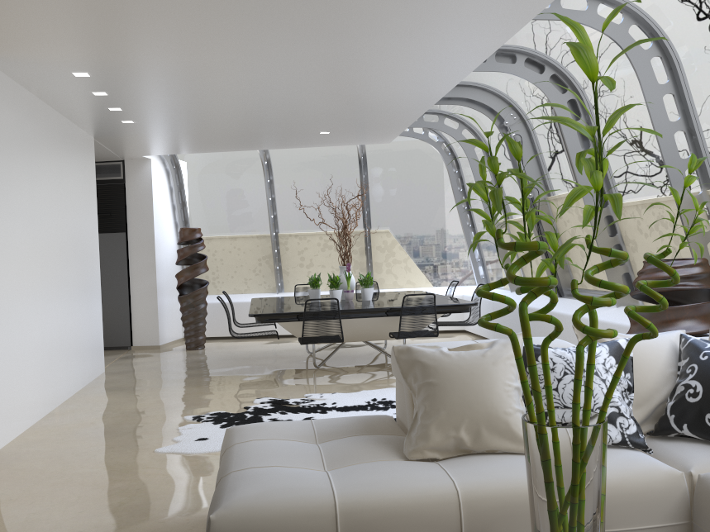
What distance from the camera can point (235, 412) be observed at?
6.44 m

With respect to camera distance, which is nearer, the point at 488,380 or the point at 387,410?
the point at 488,380

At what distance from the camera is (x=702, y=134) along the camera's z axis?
548 centimetres

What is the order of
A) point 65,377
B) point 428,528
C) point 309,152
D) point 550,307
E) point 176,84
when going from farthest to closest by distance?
point 309,152
point 65,377
point 176,84
point 428,528
point 550,307

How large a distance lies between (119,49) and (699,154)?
441cm

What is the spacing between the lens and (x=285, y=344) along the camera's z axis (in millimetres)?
11160

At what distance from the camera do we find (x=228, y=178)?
39.7 feet

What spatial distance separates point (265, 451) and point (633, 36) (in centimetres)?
447

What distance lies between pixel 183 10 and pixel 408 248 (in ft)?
26.0

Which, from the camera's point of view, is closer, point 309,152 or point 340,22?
point 340,22

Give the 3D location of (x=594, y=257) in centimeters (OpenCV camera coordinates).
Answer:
(258, -9, 782)

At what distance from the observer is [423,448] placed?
3092 millimetres

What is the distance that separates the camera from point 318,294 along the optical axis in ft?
30.6

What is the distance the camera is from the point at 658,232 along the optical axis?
641 centimetres

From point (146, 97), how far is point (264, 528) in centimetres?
536

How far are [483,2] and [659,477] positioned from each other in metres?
3.07

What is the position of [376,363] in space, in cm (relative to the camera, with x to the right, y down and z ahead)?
(26, 119, 889)

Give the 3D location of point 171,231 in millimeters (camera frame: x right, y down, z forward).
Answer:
(-2964, -554, 11954)

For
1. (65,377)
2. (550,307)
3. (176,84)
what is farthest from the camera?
(65,377)

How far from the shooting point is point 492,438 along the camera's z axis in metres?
3.05

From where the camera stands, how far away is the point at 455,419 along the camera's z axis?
10.1 feet

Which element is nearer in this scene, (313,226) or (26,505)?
(26,505)

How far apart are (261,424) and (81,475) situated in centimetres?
168
